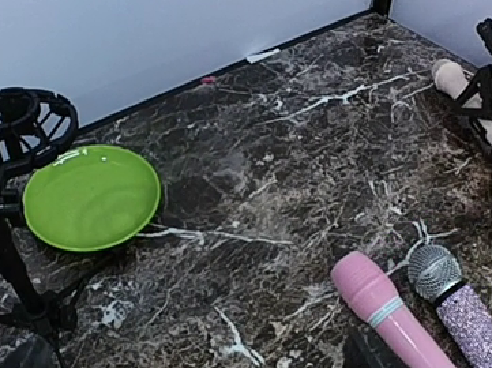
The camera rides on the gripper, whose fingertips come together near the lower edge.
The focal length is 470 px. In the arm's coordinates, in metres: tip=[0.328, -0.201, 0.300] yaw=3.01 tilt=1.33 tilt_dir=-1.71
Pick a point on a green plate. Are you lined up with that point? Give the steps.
Green plate: pixel (94, 196)
Where the gripper would land if lowered vertically: below the image
Offset right in the image ≈ -0.108 m
Offset up in the image ≈ 0.303 m
Image right, in the arm's axes = (cos(yaw), sin(yaw)) = (cos(3.01), sin(3.01)) = (-0.991, 0.131)
Image up, in the arm's axes = (-sin(yaw), cos(yaw)) = (-0.131, -0.991)
Move = offset right × image right + offset up × image up = -0.108 × (-0.991, 0.131) + 0.303 × (-0.131, -0.991) = (0.067, -0.314) m
New position = tip + move = (0.328, -0.201) + (0.067, -0.314) = (0.395, -0.515) m
Length of the move = √(0.067² + (-0.314)²) = 0.321 m
Lined up (within 0.02 m)? 0.321 ≥ 0.02, so no
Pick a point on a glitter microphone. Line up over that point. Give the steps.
Glitter microphone: pixel (434, 267)
Where the gripper would land if lowered vertically: below the image
Offset right in the image ≈ 0.217 m
Offset up in the image ≈ 0.168 m
Image right, in the arm's axes = (cos(yaw), sin(yaw)) = (cos(3.01), sin(3.01)) = (-0.991, 0.131)
Image up, in the arm's axes = (-sin(yaw), cos(yaw)) = (-0.131, -0.991)
Move = offset right × image right + offset up × image up = 0.217 × (-0.991, 0.131) + 0.168 × (-0.131, -0.991) = (-0.237, -0.138) m
New position = tip + move = (0.328, -0.201) + (-0.237, -0.138) = (0.091, -0.339) m
Length of the move = √((-0.237)² + (-0.138)²) = 0.274 m
Already lined up (within 0.02 m)? 0.274 ≥ 0.02, so no
